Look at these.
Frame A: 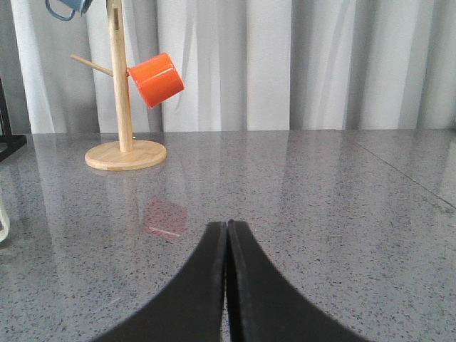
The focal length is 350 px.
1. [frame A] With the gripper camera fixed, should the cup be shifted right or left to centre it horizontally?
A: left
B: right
B: right
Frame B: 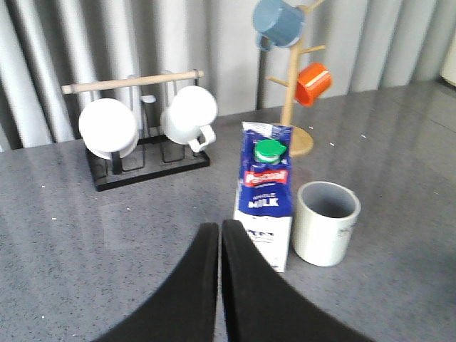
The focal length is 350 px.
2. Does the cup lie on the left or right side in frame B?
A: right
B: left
A: right
